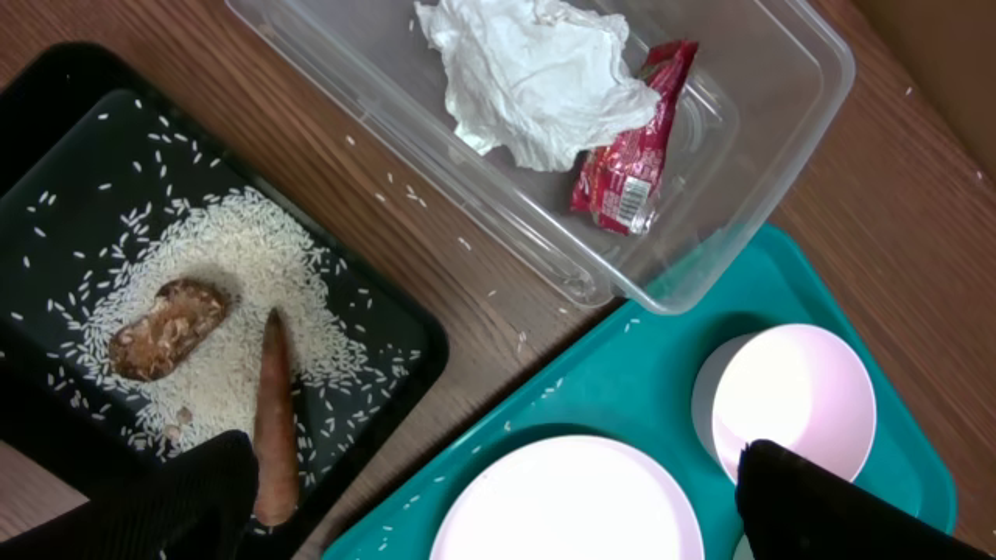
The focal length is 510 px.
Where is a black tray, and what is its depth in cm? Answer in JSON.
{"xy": [45, 171], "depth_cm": 29.0}
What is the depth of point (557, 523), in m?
0.338
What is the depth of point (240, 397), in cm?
30.7
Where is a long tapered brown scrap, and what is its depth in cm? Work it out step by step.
Pixel: (276, 413)
Endpoints: (276, 310), (276, 526)
Apparent size = 526 - 310 = 216 px
Real size ≈ 12.5 cm
Depth = focal length · real size / apparent size = 510 · 12.5 / 216 = 29.5 cm
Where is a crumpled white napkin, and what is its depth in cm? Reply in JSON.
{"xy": [529, 78], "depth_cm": 30.0}
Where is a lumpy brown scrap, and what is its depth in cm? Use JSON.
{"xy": [168, 325], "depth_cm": 27.9}
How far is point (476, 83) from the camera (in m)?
0.293
